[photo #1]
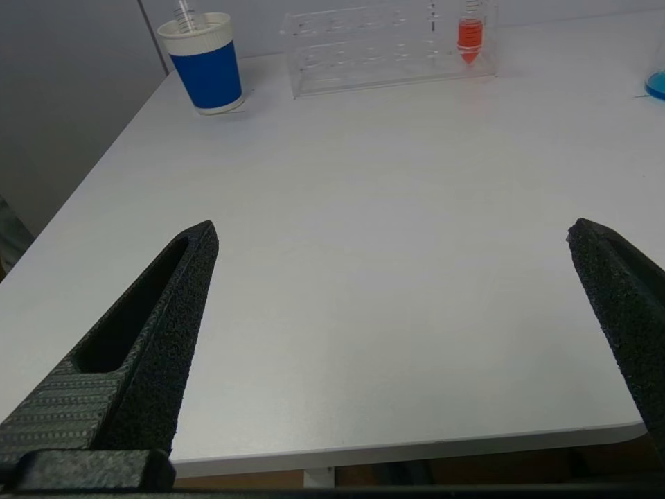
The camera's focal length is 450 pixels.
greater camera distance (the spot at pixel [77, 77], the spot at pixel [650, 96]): The spot at pixel [77, 77].
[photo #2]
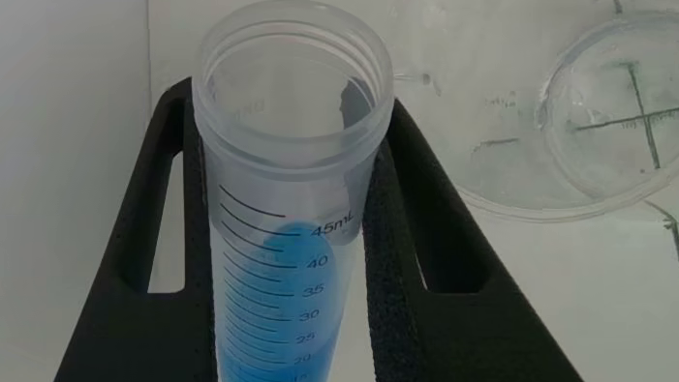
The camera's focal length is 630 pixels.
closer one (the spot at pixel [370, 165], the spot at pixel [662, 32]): The spot at pixel [370, 165].
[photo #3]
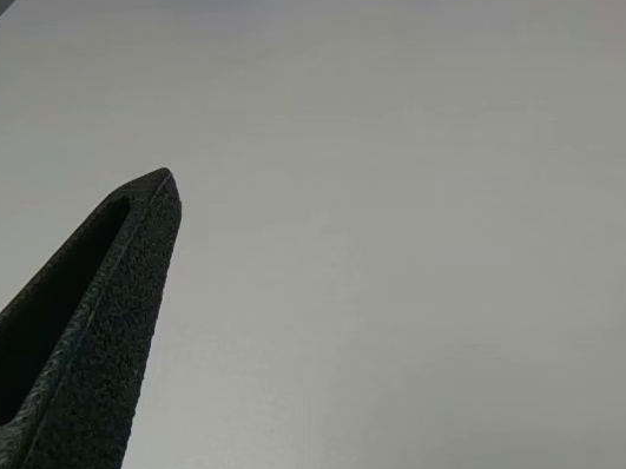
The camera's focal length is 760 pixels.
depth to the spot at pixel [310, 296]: 11.4 inches.
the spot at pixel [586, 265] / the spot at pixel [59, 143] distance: 10.1 inches.
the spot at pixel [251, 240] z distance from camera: 12.5 inches.
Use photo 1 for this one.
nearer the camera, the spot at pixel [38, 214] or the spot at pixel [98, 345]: The spot at pixel [98, 345].
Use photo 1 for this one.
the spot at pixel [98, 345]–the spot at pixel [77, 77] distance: 32.8 inches.
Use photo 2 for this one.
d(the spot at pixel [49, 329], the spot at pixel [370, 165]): 10.7 inches.
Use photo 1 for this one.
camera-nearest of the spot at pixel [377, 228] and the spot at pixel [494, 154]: The spot at pixel [377, 228].
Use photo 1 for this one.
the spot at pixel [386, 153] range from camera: 16.0 inches.
